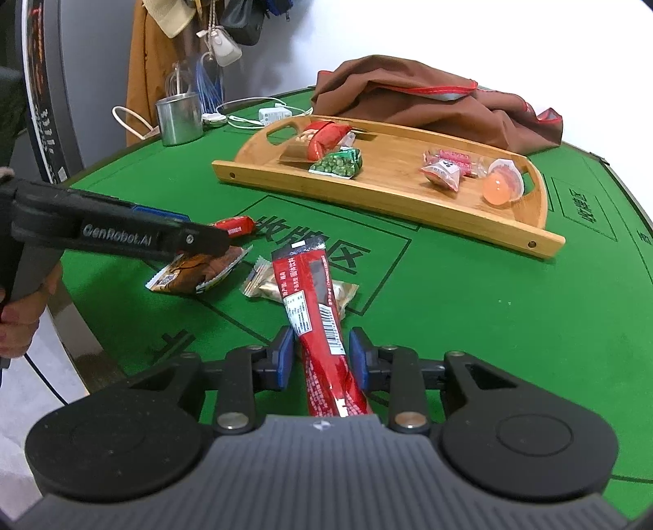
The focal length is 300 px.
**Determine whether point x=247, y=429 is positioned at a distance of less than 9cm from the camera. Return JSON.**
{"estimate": true}

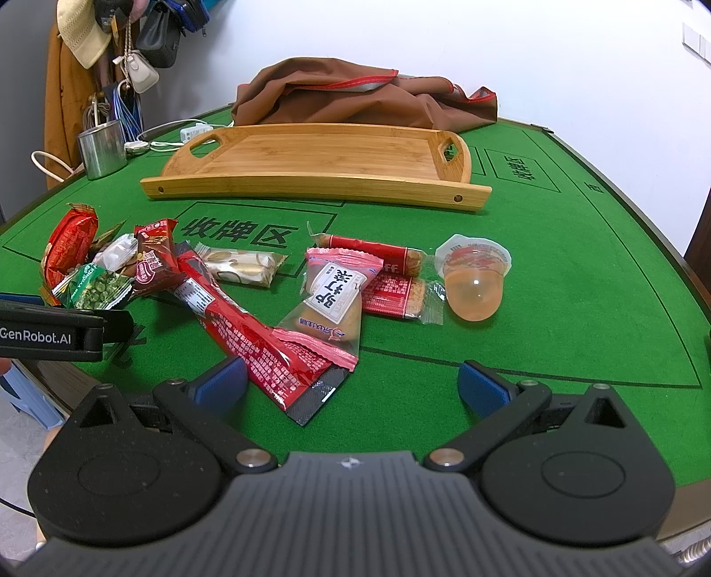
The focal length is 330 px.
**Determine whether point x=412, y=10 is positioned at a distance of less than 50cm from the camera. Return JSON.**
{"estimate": false}

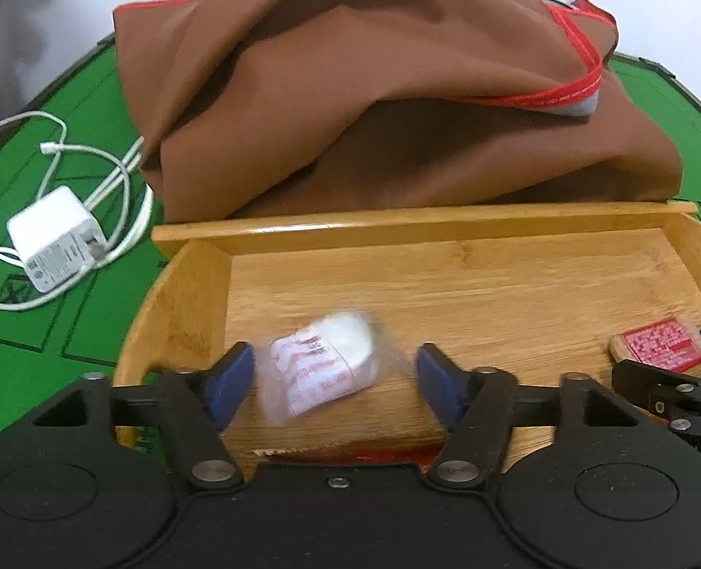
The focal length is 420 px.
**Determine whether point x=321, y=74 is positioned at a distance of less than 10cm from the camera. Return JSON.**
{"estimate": false}

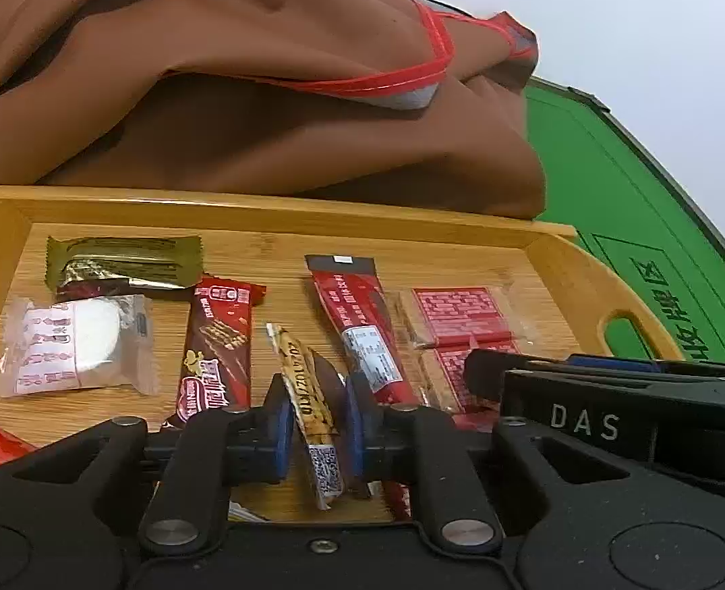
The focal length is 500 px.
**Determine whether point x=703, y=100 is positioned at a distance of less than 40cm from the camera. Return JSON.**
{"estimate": false}

